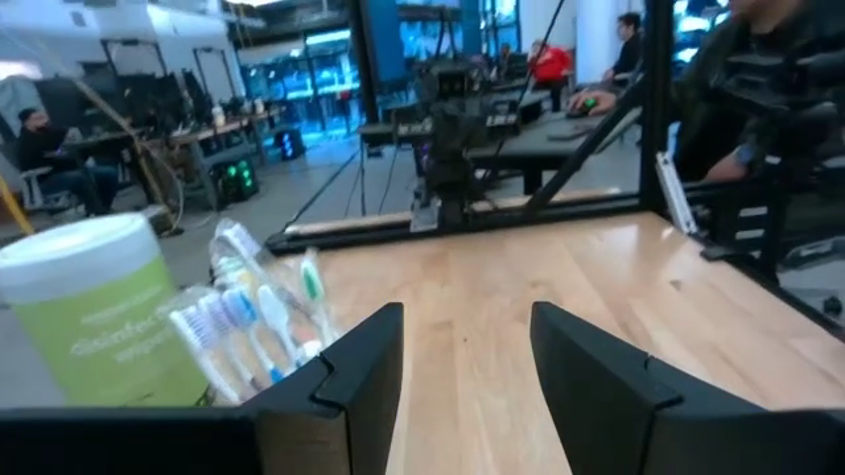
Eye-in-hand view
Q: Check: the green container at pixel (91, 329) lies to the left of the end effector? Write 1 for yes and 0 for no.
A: 1
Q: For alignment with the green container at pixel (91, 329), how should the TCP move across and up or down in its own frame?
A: Move 26.6 cm to the left and 11.8 cm down.
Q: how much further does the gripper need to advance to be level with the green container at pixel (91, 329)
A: Close to 18.3 cm.
